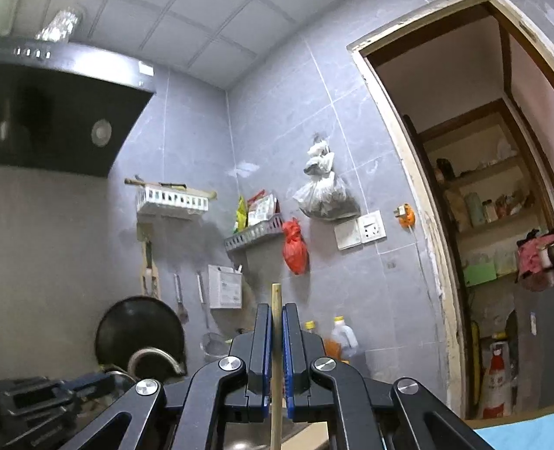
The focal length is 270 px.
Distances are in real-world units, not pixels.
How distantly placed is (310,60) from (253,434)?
1487 millimetres

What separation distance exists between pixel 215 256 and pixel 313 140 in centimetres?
60.8

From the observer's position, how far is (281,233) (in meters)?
1.032

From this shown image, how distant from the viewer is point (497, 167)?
4.819 ft

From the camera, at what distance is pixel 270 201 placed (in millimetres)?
1054

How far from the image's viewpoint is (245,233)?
1.041 meters

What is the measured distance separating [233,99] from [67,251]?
118.1 cm

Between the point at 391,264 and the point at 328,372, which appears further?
the point at 391,264

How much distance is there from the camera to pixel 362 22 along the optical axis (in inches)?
34.51

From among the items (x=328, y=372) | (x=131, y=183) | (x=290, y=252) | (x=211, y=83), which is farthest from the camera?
(x=211, y=83)

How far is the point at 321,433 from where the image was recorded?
478mm

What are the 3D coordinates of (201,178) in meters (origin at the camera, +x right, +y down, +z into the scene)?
(-0.334, -0.209, 1.146)

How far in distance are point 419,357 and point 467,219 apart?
1445mm

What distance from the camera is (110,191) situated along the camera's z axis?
32.21 inches

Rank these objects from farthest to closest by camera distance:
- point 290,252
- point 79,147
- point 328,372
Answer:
point 290,252 > point 79,147 > point 328,372

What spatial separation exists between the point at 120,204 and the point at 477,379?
7.029ft

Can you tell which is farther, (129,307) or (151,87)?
(129,307)

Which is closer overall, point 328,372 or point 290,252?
point 328,372

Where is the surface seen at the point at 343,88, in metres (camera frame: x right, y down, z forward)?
(0.260, -0.537, 0.929)

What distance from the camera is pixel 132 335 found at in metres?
0.674

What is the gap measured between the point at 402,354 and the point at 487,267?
1.266 m

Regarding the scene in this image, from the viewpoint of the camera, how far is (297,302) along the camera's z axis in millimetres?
973

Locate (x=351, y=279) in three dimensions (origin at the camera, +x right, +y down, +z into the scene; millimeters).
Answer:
(242, 177, 839)
